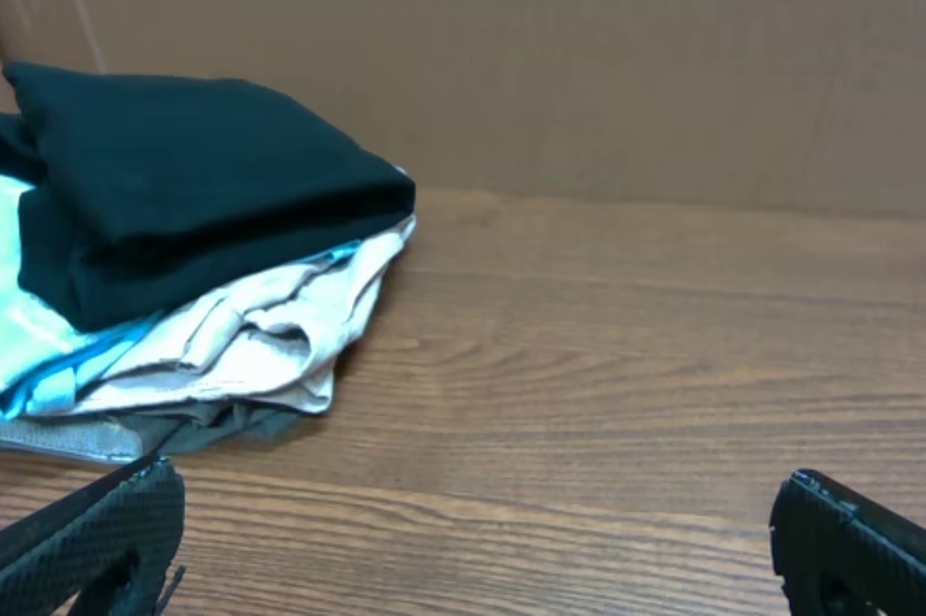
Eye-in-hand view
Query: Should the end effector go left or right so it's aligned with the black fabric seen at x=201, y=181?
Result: Left.
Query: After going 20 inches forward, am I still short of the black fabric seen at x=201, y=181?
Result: No.
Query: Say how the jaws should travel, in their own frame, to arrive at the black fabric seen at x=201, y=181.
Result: Left 6.0 inches / down 1.3 inches / forward 9.9 inches.
